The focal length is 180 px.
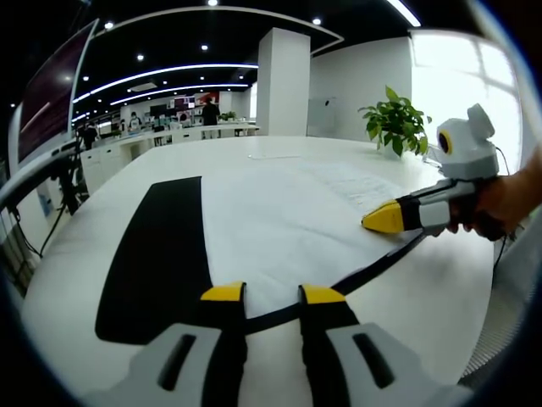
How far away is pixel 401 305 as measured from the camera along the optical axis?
97 mm

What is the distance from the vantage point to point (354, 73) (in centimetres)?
228.1

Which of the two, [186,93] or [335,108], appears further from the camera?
[186,93]

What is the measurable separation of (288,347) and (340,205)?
0.186 meters

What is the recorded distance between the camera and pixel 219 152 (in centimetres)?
57.6

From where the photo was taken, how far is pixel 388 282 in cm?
12.1

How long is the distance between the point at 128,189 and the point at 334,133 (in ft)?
11.009

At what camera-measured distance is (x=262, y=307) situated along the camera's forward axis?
10.6 centimetres

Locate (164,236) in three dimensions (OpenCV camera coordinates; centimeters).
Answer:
(-11.9, 3.7, 16.8)

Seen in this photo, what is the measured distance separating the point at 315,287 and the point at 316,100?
3802 mm

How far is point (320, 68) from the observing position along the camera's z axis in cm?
294.8

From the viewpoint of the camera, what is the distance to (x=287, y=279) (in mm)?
128

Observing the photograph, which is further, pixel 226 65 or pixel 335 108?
pixel 226 65

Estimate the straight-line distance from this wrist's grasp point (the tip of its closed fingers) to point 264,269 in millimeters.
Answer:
25

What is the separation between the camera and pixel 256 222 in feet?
0.643

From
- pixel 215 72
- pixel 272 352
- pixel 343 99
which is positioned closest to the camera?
pixel 272 352

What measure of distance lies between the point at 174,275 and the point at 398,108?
1034 millimetres

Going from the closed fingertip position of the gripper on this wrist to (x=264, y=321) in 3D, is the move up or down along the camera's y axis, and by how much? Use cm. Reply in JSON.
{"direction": "down", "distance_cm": 1.9}

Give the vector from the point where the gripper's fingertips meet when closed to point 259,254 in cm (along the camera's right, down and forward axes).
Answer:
(-1.5, -1.4, 3.6)

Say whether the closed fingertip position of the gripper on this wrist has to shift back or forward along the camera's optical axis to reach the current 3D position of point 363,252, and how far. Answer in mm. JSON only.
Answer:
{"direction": "forward", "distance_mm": 31}

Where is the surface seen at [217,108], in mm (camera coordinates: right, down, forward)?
(-1412, -2389, 3902)

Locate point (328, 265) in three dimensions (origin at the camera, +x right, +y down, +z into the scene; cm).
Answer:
(4.6, 5.2, 13.7)

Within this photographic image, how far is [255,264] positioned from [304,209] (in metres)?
0.104

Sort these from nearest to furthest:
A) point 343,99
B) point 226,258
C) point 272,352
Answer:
point 272,352
point 226,258
point 343,99

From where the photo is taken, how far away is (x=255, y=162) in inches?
17.76

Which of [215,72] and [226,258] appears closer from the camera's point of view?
[226,258]

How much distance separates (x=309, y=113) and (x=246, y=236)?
3.849m
